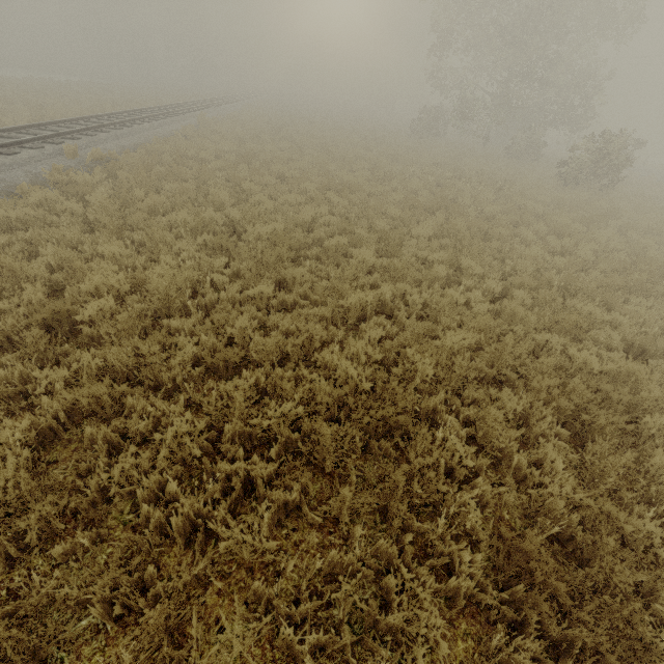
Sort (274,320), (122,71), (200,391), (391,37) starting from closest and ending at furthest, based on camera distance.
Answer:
1. (200,391)
2. (274,320)
3. (391,37)
4. (122,71)

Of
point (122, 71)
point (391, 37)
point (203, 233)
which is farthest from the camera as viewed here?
point (122, 71)

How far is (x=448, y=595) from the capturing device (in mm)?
2990

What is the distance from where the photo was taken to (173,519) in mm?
2887

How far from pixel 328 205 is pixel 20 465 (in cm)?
961

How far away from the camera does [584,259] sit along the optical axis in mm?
9062

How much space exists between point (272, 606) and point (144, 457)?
1809mm

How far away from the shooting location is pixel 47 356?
4.48 metres

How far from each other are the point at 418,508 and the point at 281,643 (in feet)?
5.79

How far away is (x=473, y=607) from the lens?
2.95 metres

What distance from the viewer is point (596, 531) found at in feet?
11.5

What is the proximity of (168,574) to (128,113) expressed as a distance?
945 inches

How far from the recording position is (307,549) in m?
3.16

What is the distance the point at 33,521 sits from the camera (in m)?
2.72

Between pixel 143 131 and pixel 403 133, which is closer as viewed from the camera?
pixel 143 131

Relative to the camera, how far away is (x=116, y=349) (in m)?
4.27

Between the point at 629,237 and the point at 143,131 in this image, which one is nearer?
the point at 629,237

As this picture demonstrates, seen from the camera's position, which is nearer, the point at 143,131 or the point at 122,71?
the point at 143,131

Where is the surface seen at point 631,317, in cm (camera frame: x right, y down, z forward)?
(631, -30, 700)

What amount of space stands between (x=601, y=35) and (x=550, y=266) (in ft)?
90.7

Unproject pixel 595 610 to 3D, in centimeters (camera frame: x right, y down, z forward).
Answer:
(205, 217, 259)
